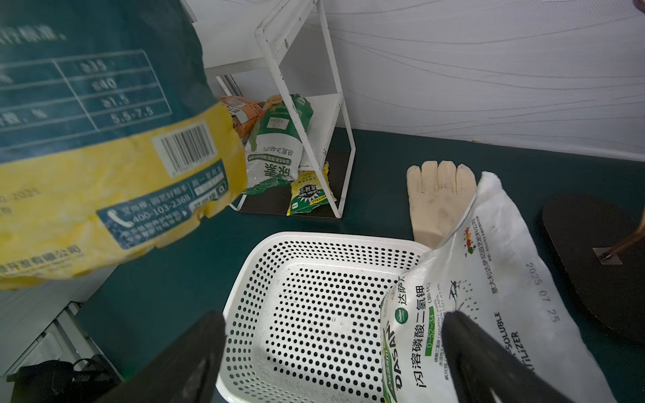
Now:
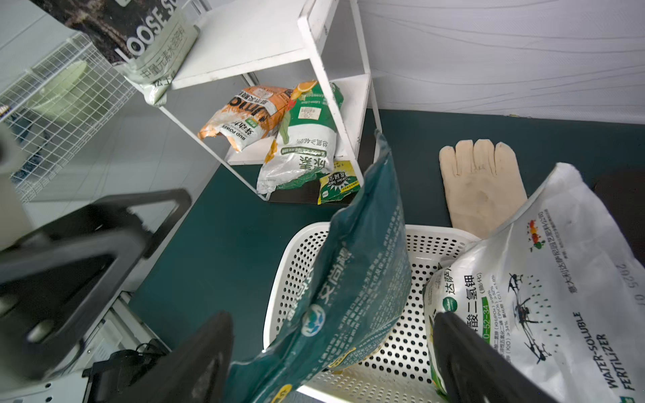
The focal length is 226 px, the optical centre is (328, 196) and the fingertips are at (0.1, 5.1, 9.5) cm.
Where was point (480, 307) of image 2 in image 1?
[427, 317]
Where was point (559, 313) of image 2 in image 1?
[484, 315]
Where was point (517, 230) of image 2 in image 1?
[458, 239]
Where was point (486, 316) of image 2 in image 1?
[432, 325]
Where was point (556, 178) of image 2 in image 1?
[484, 187]
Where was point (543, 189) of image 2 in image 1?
[475, 198]
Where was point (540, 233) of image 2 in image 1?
[472, 239]
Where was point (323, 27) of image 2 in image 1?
[284, 41]
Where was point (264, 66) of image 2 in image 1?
[228, 72]
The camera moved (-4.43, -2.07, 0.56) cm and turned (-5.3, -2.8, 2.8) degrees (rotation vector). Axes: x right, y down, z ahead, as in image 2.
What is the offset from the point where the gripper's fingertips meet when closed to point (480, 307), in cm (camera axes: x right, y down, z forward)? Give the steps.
In image 1: (427, 317)
Lens distortion: small
Without the rotation = (427, 317) rotated by (5.3, 2.8, -2.8) degrees = (441, 289)
Shift in x = 441 - 480 = -39 px
Pixels from centre = 441 - 328 = 113 px
Depth = (focal length * move right - pixels from centre * move ahead) / shift = (226 * (-4.43) - 113 * 0.56) / (-39) = (-1001.18 - 63.28) / (-39) = -1064.46 / (-39) = 27.3 cm
Right of the camera: about 18.4 cm
Down from the camera: about 12.5 cm
From the fingertips = (right, down, depth) - fingertips = (18.4, 12.5, 27.3) - (0.1, 5.1, 9.5) = (18.3, 7.4, 17.8) cm
Between the fingers? no
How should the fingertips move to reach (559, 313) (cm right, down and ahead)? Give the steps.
In image 1: (484, 315)
Lens distortion: small
Without the rotation = (484, 315) rotated by (5.3, 2.8, -2.8) degrees = (499, 285)
Shift in x = 499 - 559 = -60 px
Pixels from centre = 499 - 328 = 171 px
Depth = (focal length * move right - pixels from centre * move ahead) / shift = (226 * (-4.43) - 171 * 0.56) / (-60) = (-1001.18 - 95.76) / (-60) = -1096.94 / (-60) = 18.3 cm
Right of the camera: about 18.7 cm
Down from the camera: about 8.9 cm
From the fingertips = (right, down, depth) - fingertips = (18.7, 8.9, 18.3) - (0.1, 5.1, 9.5) = (18.6, 3.8, 8.8) cm
Between the fingers? no
